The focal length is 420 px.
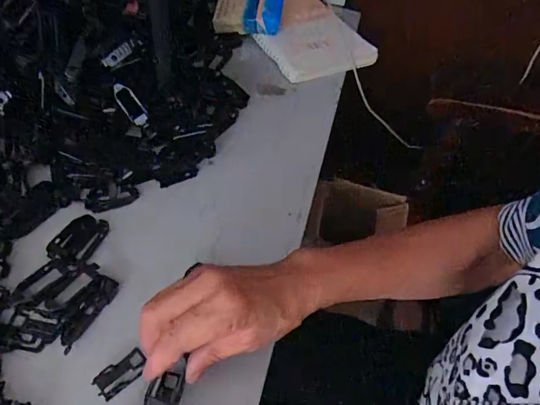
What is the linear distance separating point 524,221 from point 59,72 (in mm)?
442

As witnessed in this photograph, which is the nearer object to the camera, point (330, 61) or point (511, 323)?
point (511, 323)

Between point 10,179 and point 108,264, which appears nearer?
point 108,264

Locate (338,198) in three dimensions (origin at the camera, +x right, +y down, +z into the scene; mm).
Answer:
(109, -6, 667)

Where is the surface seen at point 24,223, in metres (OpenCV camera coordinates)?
(-0.226, 0.020, 0.378)

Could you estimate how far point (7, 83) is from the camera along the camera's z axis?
0.414 metres

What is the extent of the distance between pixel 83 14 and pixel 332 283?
1.156 feet

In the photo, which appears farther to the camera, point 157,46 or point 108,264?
point 157,46

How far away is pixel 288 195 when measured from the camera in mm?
447

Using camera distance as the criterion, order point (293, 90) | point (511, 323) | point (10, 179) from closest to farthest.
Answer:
point (511, 323) → point (10, 179) → point (293, 90)

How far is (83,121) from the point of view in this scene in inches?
16.93

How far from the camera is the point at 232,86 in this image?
1.737 ft

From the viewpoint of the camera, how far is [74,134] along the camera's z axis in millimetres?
428

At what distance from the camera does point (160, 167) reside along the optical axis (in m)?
0.437

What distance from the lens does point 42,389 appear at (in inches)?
11.83

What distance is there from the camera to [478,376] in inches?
8.80

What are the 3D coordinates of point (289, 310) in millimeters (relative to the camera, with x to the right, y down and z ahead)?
(14, 77, 293)

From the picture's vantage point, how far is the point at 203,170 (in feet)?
1.481

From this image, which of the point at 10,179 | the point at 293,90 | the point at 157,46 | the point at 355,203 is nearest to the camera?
the point at 10,179

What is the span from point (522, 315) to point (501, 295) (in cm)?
2.2

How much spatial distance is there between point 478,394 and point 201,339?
161 millimetres

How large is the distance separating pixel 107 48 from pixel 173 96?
79mm

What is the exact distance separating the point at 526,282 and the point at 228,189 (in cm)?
28.7
